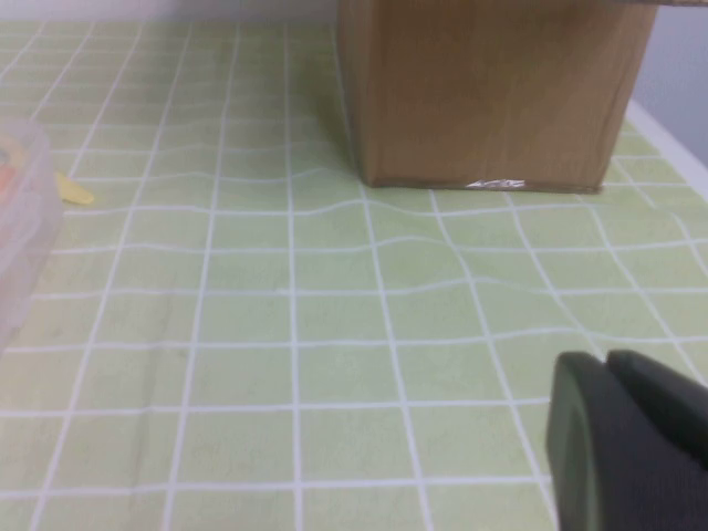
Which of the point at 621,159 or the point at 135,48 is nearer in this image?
the point at 621,159

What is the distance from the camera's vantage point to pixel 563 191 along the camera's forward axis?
1.461ft

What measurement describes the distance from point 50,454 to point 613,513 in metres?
0.253

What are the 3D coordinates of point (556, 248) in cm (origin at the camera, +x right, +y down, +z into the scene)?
(12.5, -1.5, 39.4)

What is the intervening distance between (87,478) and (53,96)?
38.3cm

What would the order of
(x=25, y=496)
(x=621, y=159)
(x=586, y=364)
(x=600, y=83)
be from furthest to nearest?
(x=621, y=159) > (x=600, y=83) > (x=25, y=496) > (x=586, y=364)

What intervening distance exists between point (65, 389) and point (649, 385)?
262 mm

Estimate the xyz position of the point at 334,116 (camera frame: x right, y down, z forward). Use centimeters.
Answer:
(-0.8, -12.3, 52.6)

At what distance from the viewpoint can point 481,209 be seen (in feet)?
1.395

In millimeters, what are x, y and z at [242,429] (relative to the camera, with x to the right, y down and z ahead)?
(-43, 66, 282)

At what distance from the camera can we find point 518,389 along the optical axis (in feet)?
0.996

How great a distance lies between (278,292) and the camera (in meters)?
0.354

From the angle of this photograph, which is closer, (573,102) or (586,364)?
(586,364)

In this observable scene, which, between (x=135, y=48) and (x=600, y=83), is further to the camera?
(x=135, y=48)

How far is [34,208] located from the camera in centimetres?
33.2

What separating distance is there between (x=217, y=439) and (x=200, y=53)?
1.485 feet

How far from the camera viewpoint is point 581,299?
0.357 metres

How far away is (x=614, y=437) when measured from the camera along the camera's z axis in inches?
3.34

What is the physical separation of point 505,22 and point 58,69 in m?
0.401

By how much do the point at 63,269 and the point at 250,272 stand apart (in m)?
0.100

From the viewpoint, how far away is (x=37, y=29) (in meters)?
0.673

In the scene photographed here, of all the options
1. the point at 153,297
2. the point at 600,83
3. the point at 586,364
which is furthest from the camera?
the point at 600,83

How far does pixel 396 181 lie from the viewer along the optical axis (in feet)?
1.449
